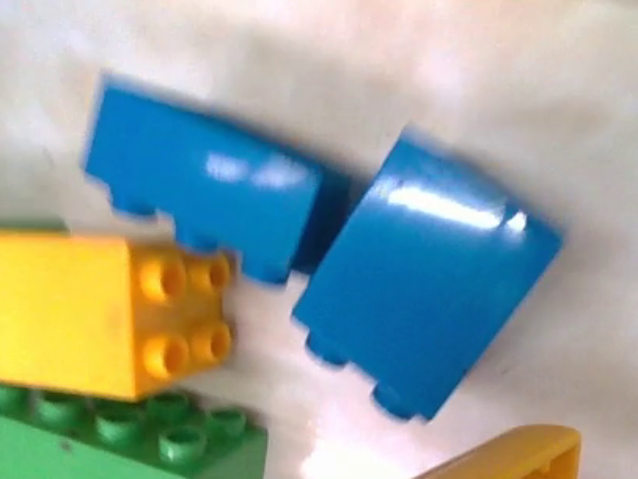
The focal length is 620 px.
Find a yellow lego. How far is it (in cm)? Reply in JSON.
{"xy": [95, 316], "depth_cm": 12.2}
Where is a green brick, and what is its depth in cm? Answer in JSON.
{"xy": [154, 473], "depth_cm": 12.5}
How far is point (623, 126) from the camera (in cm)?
11.9
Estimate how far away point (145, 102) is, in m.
0.112
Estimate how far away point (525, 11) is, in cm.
12.0
